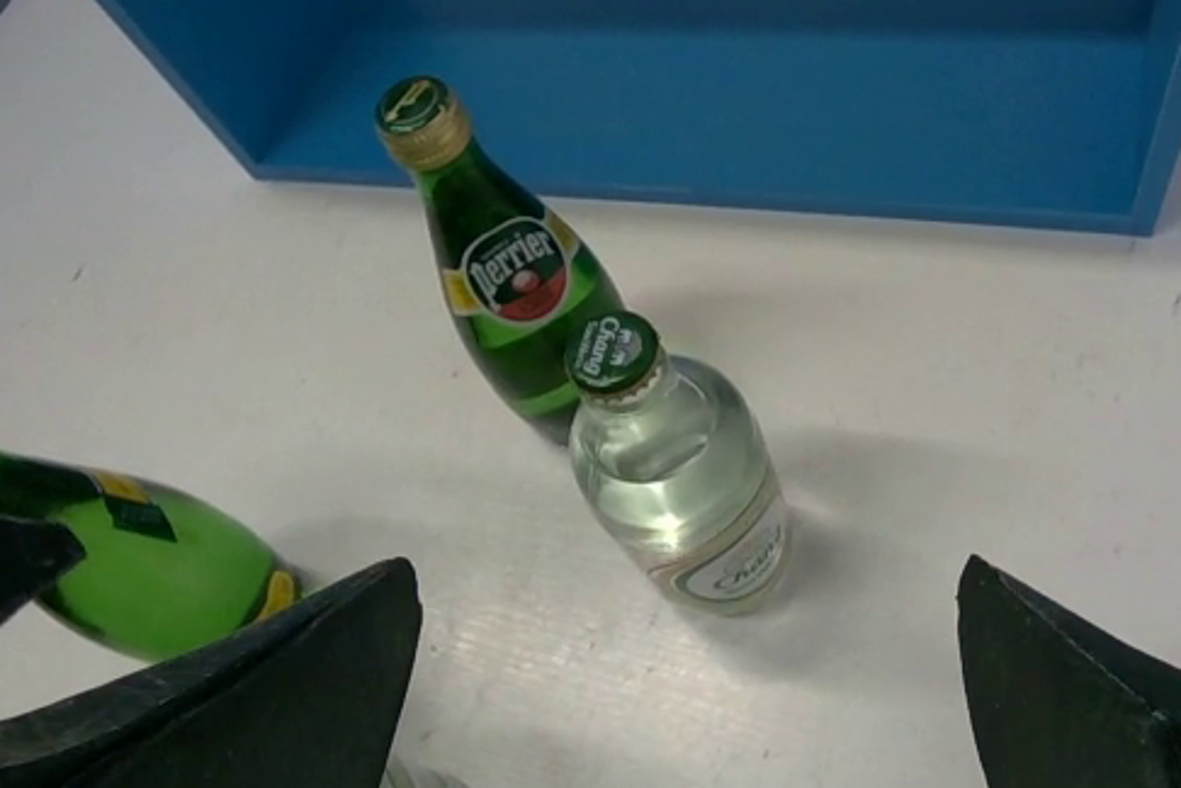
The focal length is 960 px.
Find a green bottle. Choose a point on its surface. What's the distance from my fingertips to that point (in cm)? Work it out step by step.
Where the fingertips would meet: pixel (682, 588), depth ≈ 14.9 cm
Green bottle: pixel (176, 572), depth ≈ 36.2 cm
Forward = object depth - fingertip depth = 36.2 - 14.9 = 21.3 cm
Right of the fingertips ≈ -20.1 cm
Down from the fingertips ≈ 2.1 cm
Distance = √(forward² + right² + down²) = √(21.3² + (-20.1)² + 2.1²) = 29.4 cm
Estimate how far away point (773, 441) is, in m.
0.433
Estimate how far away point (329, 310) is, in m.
0.519
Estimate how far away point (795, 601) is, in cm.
39.9
